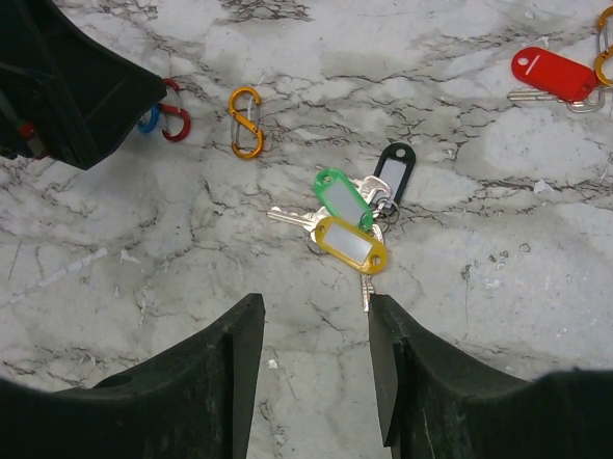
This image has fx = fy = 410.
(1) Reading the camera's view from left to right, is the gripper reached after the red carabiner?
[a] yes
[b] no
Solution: a
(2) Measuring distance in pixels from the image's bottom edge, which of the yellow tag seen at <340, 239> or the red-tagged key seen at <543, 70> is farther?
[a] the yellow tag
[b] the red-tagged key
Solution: b
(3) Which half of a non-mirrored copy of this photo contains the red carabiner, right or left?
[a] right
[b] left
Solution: b
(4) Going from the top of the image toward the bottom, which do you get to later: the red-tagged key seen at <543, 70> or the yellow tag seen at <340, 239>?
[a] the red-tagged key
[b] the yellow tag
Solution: b
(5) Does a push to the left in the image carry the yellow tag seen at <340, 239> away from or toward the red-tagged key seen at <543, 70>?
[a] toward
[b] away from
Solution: b
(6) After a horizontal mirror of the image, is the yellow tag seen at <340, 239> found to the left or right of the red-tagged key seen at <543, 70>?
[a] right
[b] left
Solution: a
